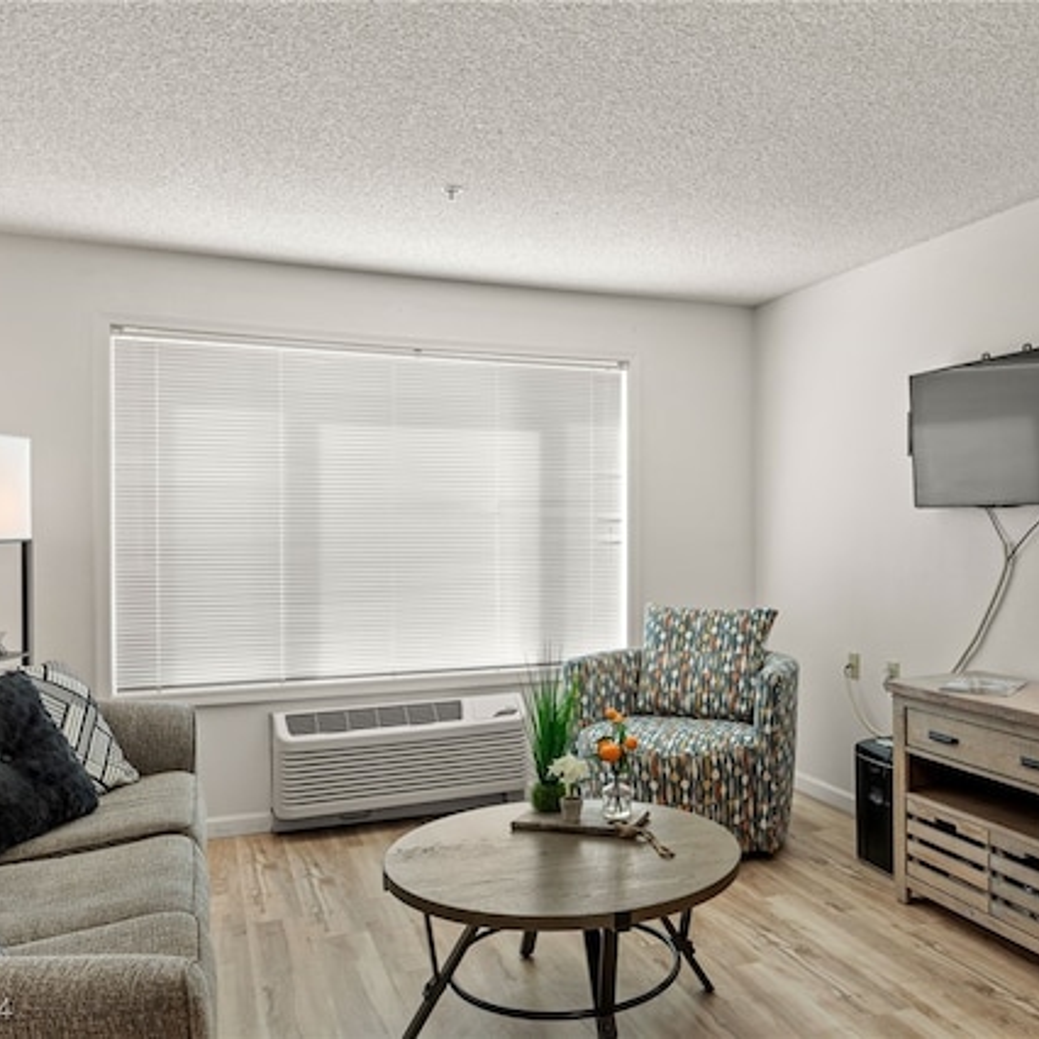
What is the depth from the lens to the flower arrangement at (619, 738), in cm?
276.9
